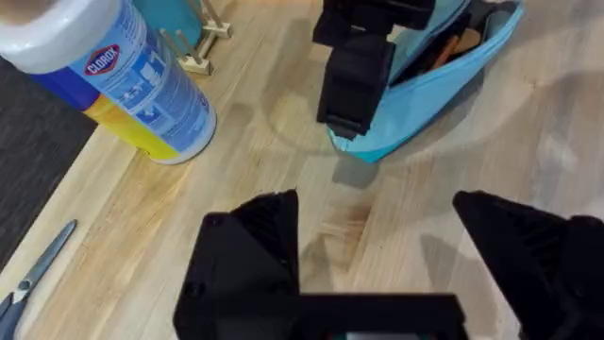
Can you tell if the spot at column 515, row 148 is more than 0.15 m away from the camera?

yep

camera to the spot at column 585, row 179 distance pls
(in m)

0.336

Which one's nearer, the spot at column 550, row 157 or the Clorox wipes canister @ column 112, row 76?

Clorox wipes canister @ column 112, row 76

